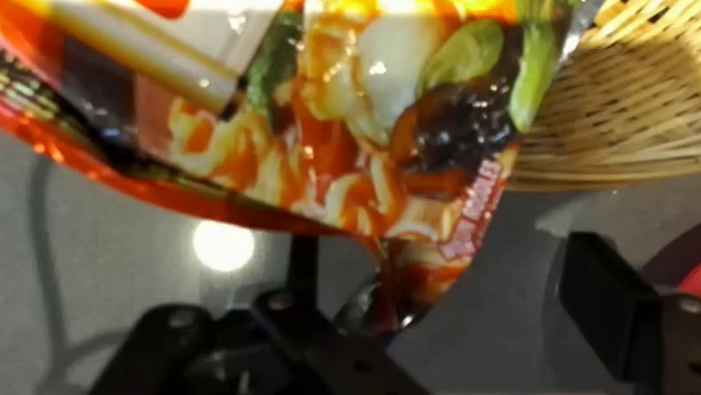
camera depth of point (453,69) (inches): 5.1
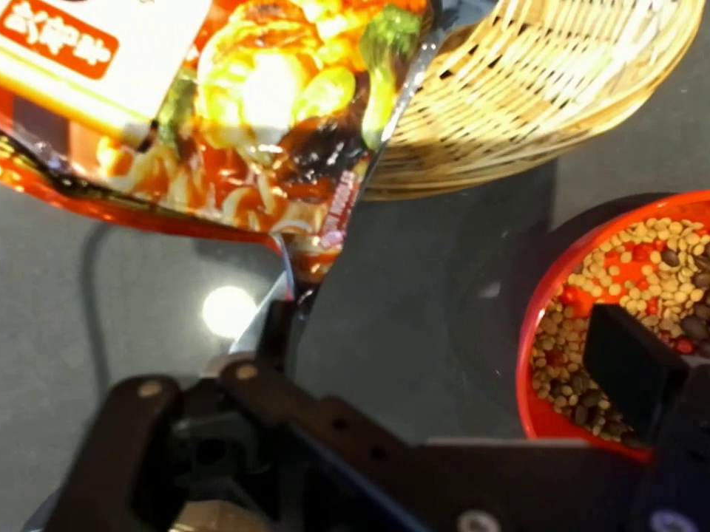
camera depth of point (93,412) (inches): 10.5
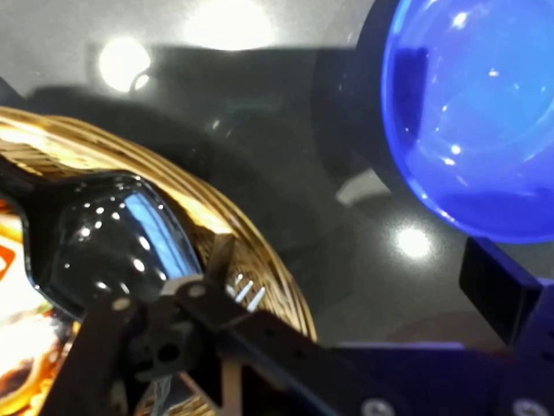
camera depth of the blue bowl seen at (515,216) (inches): 7.6
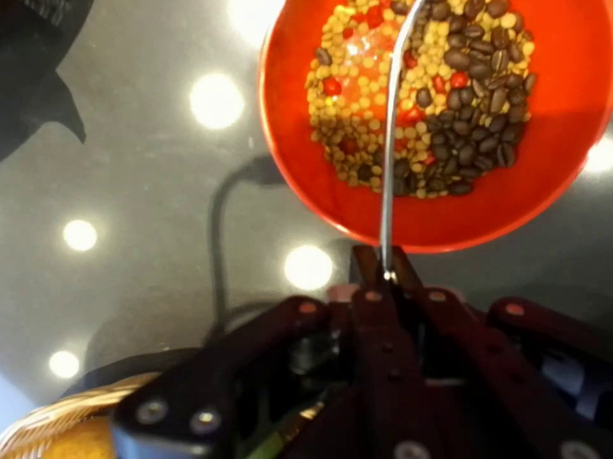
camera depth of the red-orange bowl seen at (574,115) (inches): 7.8
